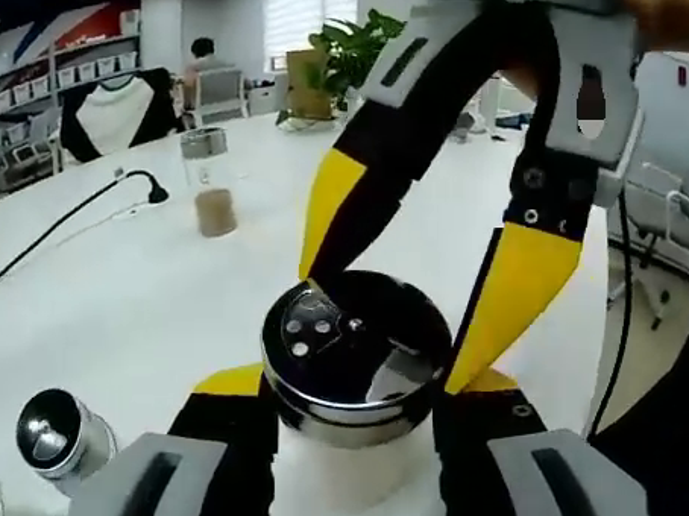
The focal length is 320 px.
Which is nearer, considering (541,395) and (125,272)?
(541,395)

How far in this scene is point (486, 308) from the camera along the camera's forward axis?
0.07m

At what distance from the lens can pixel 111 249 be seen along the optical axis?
0.34 meters

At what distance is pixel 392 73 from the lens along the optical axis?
3.96 inches

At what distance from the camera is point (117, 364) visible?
0.648ft

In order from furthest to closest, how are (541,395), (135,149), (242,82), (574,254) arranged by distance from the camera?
(242,82) → (135,149) → (541,395) → (574,254)

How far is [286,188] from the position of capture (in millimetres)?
489

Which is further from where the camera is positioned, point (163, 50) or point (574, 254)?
point (163, 50)

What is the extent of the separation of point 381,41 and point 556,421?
0.92 m

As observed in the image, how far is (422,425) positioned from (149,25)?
5.42 metres

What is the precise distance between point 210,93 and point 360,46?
2034 mm

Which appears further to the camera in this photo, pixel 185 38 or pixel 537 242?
pixel 185 38

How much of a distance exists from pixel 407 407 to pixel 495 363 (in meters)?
0.17

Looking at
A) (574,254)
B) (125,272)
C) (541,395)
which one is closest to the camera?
(574,254)

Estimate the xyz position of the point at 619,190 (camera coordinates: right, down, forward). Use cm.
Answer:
(7.0, -1.5, 5.8)

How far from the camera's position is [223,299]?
273mm

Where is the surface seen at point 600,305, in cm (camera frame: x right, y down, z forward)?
(25.3, 5.6, 24.1)

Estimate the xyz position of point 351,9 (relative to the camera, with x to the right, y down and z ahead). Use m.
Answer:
(0.040, -2.355, 2.380)

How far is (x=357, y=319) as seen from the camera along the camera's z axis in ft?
0.30

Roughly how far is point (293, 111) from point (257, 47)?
3.69 m

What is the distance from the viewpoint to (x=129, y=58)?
3.13 m

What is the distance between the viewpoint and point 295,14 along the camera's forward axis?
287.1cm

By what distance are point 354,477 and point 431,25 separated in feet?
0.72
